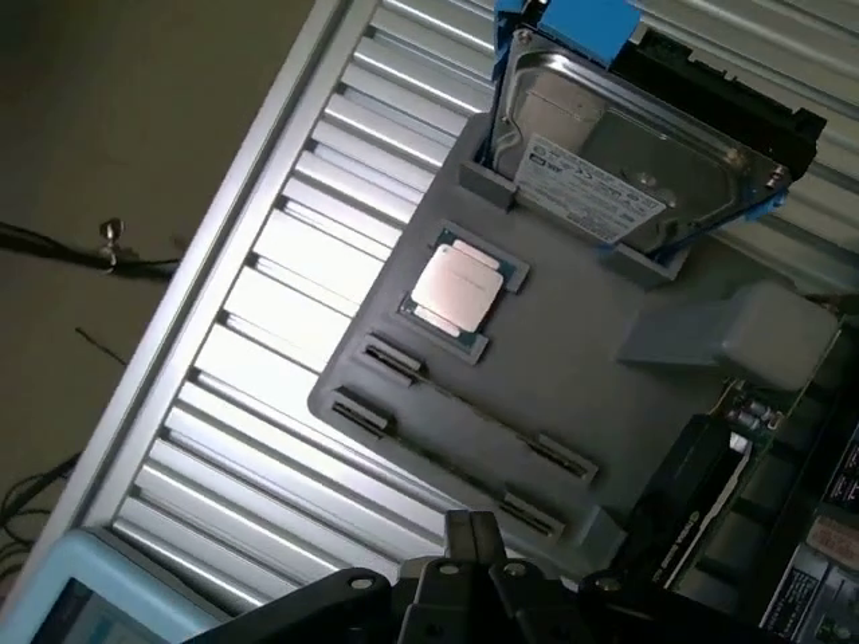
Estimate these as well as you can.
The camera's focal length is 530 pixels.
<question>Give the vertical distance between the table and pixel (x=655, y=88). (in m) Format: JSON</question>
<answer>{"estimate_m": 0.157}</answer>
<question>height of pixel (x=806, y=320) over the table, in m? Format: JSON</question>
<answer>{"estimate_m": 0.148}</answer>
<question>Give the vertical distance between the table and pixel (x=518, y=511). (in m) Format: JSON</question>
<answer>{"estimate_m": 0.033}</answer>
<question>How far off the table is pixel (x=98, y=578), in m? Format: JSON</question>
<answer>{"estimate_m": 0.034}</answer>
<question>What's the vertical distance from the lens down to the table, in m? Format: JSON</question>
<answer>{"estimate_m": 0.318}</answer>
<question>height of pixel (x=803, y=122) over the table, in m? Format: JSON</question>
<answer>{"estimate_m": 0.157}</answer>
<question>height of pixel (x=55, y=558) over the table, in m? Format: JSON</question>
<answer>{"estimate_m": 0.032}</answer>
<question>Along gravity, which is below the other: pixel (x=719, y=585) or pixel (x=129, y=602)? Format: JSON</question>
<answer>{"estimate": "pixel (x=719, y=585)"}</answer>
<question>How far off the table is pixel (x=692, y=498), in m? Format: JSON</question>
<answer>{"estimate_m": 0.081}</answer>
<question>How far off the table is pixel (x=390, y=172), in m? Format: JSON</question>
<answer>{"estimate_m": 0.000}</answer>
